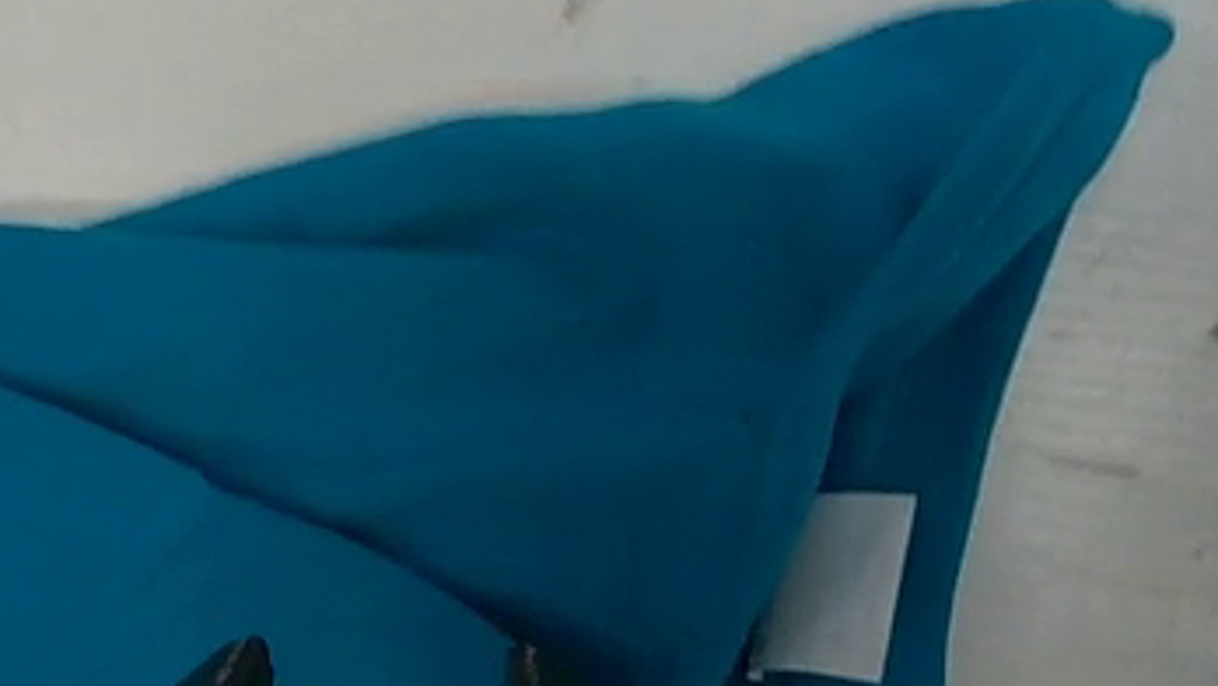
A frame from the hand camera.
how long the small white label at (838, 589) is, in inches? 1 inch
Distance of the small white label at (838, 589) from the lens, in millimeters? 191 millimeters
